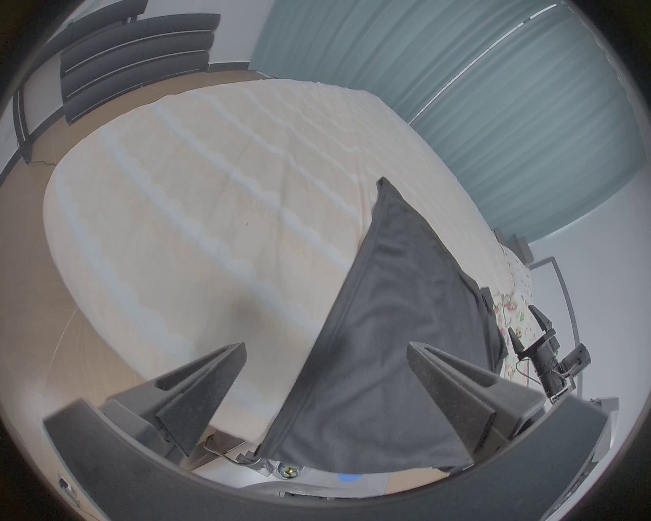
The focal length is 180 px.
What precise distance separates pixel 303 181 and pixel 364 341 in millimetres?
197

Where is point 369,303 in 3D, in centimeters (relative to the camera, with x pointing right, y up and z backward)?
(4.7, -4.5, -18.1)

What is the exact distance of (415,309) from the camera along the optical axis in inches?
8.48

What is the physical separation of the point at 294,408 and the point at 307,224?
0.172 meters

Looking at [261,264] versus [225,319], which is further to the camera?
[261,264]

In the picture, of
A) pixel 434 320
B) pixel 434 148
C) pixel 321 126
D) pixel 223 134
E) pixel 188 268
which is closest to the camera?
pixel 188 268

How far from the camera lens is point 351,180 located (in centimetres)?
26.3

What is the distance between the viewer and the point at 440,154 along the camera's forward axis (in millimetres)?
1147

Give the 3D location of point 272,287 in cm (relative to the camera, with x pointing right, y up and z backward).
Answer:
(-4.4, -2.2, -14.5)

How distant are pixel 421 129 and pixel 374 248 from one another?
1.509 metres

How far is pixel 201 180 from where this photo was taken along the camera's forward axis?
0.144m

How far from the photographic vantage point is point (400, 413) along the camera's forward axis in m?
0.148

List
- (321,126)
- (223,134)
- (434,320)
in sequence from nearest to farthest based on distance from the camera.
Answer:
(223,134), (434,320), (321,126)

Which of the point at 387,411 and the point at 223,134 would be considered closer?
the point at 387,411

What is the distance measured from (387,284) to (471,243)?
1.850ft

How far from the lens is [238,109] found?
204 mm

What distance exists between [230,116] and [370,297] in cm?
31.3

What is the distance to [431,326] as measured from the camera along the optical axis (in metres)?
0.222

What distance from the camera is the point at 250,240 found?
14.9 cm

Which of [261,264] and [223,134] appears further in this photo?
[223,134]

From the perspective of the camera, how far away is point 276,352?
0.418 feet

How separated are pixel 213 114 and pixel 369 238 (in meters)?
0.280

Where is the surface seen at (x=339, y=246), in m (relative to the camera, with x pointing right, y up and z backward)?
(0.017, 0.016, -0.198)
